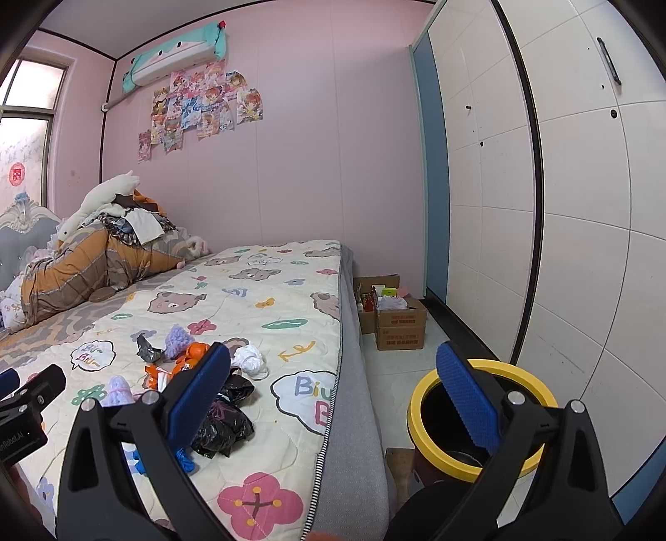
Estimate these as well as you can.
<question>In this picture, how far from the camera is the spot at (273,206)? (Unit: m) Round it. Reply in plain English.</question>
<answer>Along the camera's viewing axis, the spot at (273,206) is 1.77 meters out.</answer>
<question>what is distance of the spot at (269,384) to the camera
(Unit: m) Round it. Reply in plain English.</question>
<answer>The camera is separated from the spot at (269,384) by 0.37 meters.</answer>
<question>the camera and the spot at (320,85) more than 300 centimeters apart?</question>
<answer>No.</answer>
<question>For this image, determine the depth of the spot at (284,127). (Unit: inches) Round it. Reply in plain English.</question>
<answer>The spot at (284,127) has a depth from the camera of 64 inches.</answer>
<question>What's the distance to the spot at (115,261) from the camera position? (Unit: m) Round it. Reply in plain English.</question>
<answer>In this image, the depth of the spot at (115,261) is roughly 1.00 meters.</answer>
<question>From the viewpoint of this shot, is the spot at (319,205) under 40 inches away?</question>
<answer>No.</answer>
